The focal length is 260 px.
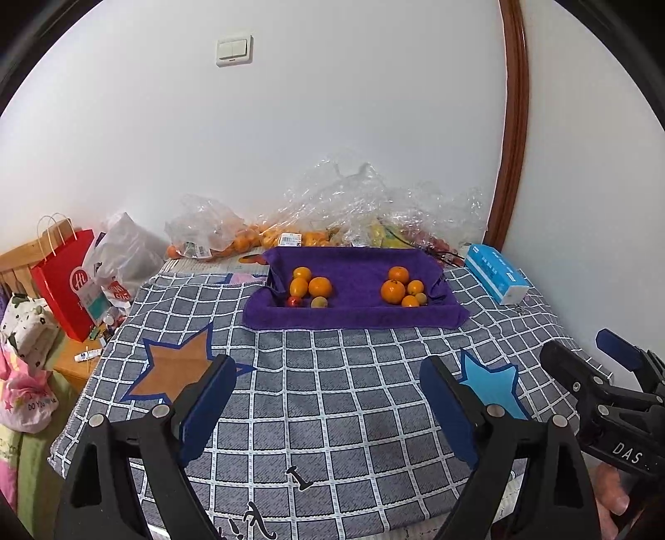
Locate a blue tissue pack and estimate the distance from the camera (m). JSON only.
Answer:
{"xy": [497, 274], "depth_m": 0.454}

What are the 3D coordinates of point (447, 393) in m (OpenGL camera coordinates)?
(0.045, -0.040, -0.083)

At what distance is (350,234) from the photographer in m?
0.58

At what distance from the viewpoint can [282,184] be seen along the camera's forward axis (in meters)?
0.61

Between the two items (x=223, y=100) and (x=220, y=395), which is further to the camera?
(x=223, y=100)

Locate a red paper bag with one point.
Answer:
[67,283]

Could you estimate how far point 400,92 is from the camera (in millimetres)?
487

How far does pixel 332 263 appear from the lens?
1.791 feet

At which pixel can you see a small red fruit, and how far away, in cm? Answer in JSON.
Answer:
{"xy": [294, 302], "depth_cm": 41.3}

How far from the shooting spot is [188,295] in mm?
428

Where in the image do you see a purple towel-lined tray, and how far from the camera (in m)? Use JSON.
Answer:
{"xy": [358, 318], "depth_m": 0.387}

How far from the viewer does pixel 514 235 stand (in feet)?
2.11

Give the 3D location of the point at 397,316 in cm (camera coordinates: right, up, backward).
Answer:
(10.9, -4.4, -39.2)

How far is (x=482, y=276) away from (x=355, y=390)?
0.40 metres

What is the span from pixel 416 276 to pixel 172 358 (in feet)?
1.58

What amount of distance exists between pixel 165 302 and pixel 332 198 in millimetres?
436

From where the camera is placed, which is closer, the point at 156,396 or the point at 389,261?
the point at 156,396

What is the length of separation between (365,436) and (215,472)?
170mm

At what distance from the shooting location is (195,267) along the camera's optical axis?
524 mm

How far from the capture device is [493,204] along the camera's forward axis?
675 millimetres
